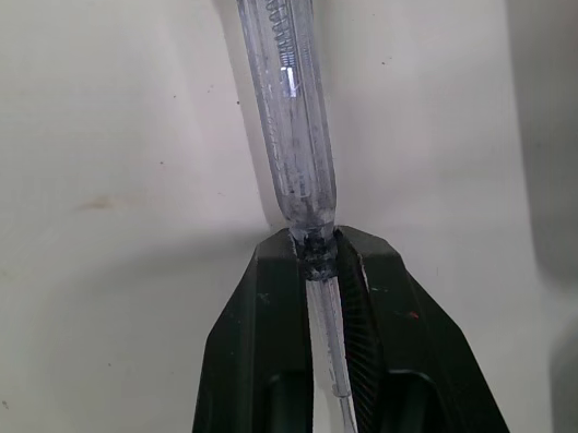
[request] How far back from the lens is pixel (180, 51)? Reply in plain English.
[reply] It's roughly 8.2 centimeters from the lens.
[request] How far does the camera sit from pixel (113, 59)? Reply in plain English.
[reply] Close to 8.1 centimeters.
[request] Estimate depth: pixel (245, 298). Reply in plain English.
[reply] Estimated at 7.2 centimeters.
